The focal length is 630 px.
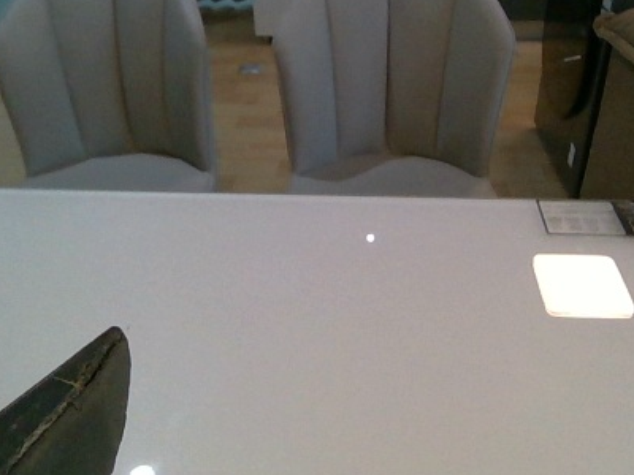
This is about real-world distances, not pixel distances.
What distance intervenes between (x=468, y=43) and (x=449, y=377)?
76.4cm

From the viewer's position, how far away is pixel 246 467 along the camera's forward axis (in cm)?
49.7

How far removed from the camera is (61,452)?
8.0 centimetres

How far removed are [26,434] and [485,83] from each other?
1172 mm

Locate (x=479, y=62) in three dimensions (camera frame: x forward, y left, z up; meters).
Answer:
(1.139, -0.299, 0.322)

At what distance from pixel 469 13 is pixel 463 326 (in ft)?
2.338

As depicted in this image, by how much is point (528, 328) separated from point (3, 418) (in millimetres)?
595

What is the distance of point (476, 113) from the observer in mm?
1198

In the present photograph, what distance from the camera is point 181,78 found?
50.88 inches

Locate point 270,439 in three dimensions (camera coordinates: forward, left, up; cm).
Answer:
(51.8, 3.8, -16.3)

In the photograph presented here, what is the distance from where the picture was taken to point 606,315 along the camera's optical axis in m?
0.629

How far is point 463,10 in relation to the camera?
112.4 cm

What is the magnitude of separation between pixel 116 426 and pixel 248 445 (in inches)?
17.31

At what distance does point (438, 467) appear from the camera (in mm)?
493

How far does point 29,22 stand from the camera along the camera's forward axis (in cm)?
122.8

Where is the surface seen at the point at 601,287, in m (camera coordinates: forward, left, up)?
(0.666, -0.304, -0.053)

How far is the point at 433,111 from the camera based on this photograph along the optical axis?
1.258 metres
